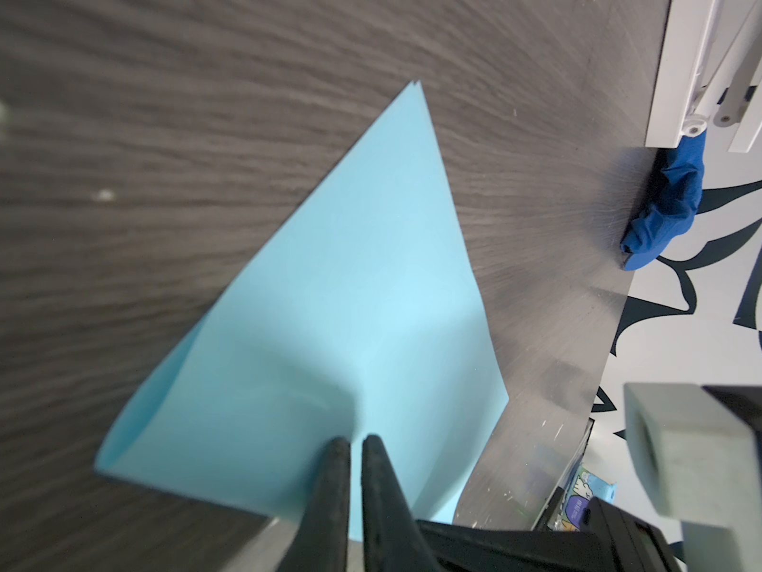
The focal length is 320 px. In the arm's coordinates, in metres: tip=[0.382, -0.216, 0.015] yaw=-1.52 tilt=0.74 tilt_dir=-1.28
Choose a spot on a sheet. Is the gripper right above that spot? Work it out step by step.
Sheet: pixel (354, 272)
Going straight down, the gripper lands at: (338, 448)
Gap right in the picture ≈ 0.005 m
Gap up in the picture ≈ 0.052 m
Picture right, in the arm's axes = (cos(yaw), sin(yaw)) = (cos(-1.52), sin(-1.52)) = (0.051, -0.999)
Picture up, in the arm's axes = (-sin(yaw), cos(yaw)) = (0.999, 0.051)
Move = gap right × picture right + gap up × picture up = 0.005 × (0.051, -0.999) + 0.052 × (0.999, 0.051) = (0.052, -0.002) m
Goal = tip + move = (0.382, -0.216) + (0.052, -0.002) = (0.434, -0.218) m
Distance to move = √(0.052² + (-0.002)²) = 0.052 m
Lined up (within 0.02 m)? 0.052 ≥ 0.02, so no
